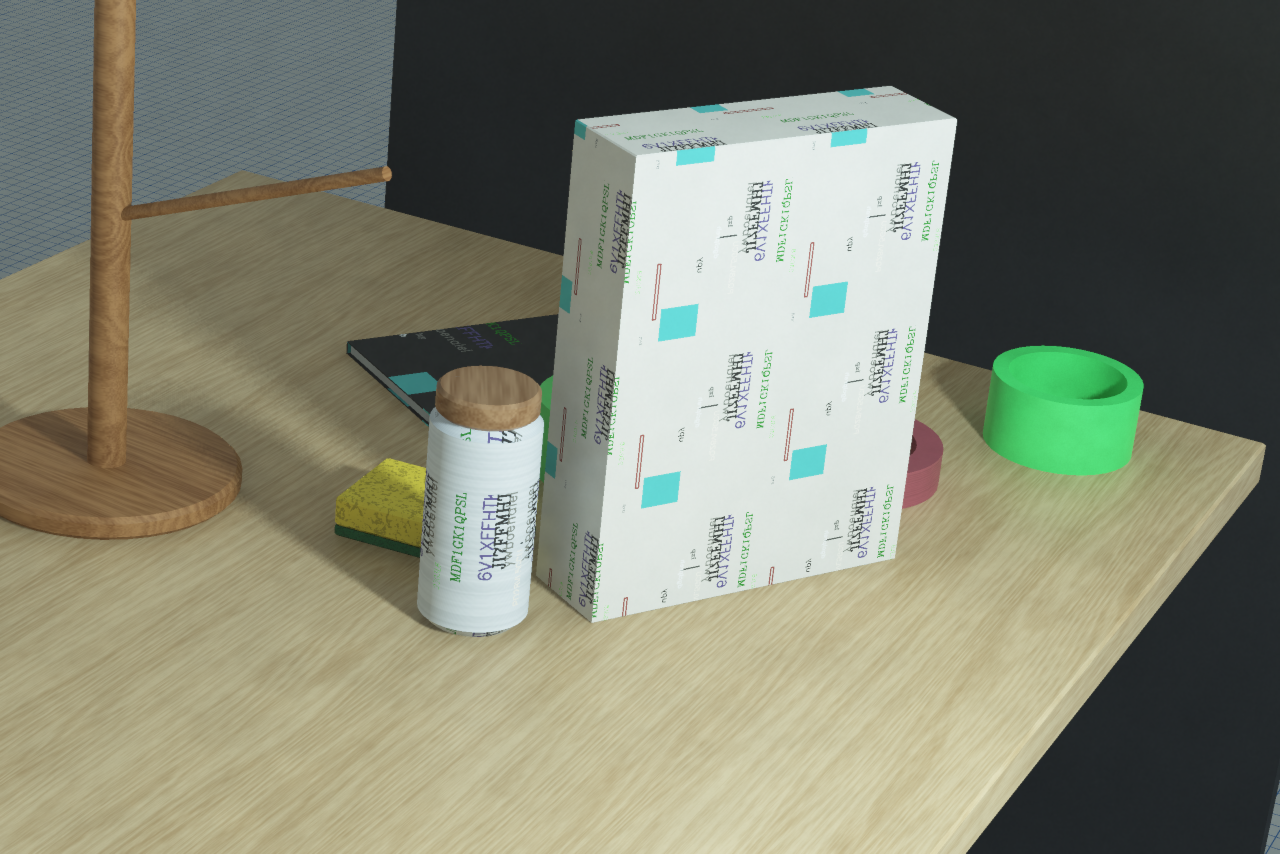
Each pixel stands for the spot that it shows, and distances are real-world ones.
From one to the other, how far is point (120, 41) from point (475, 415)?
0.29m

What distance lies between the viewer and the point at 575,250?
5.104 ft

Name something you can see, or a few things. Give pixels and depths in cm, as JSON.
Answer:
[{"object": "jar", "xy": [480, 500], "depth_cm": 153.5}]

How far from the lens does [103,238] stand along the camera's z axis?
163.3 cm

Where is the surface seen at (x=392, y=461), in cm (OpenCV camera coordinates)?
(-14.5, 2.0, 171.0)

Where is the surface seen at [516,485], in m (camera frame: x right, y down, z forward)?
(-0.065, 0.031, 1.538)

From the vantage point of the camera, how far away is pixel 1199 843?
2311 millimetres

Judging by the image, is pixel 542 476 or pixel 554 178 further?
pixel 554 178

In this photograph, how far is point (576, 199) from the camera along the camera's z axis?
60.91 inches

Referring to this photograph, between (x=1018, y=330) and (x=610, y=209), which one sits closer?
(x=610, y=209)

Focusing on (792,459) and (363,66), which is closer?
(792,459)

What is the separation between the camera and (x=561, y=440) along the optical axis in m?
1.60

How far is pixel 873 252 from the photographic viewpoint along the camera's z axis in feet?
5.26

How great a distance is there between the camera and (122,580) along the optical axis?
159.7 cm

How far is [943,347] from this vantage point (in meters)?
2.27

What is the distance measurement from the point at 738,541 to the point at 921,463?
0.19 metres

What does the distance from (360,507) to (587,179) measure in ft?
0.82

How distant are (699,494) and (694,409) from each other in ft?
0.18
